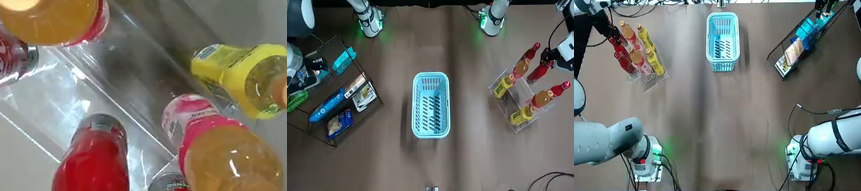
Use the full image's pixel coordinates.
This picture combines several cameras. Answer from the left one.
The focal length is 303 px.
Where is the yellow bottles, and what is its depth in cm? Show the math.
Position in the image: (235, 74)
Edges: (256, 46), (256, 119)
Size in the image = 119 − 46 = 73 px
True size ≈ 6.6 cm
Depth = focal length × true size ÷ size in the image = 303 × 6.6 ÷ 73 = 27.4 cm
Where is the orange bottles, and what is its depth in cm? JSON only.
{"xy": [216, 168], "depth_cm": 20.2}
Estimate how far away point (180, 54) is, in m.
0.429
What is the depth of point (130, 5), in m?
0.412
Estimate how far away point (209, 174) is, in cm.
20.3
